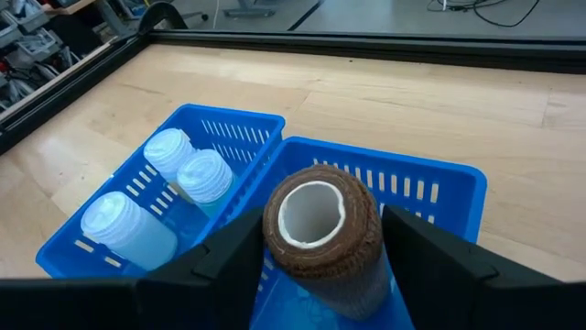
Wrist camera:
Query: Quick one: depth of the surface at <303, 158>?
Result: Looking through the camera, the surface at <303, 158> is about 19.2 centimetres away.
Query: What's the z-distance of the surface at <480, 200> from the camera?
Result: The camera is separated from the surface at <480, 200> by 13.4 centimetres.
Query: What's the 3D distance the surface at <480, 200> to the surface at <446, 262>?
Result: The surface at <480, 200> and the surface at <446, 262> are 8.3 centimetres apart.
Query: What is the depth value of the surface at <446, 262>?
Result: Relative to the camera, the surface at <446, 262> sits at a depth of 6.8 centimetres.
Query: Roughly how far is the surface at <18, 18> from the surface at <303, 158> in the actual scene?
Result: From the surface at <18, 18> to the surface at <303, 158> it is 205.0 centimetres.
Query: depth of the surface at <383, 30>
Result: In camera coordinates, the surface at <383, 30> has a depth of 192.1 centimetres.
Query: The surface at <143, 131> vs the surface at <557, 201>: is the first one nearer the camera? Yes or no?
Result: no
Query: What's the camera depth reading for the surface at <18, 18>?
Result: Seen from the camera, the surface at <18, 18> lies at a depth of 149.4 centimetres.
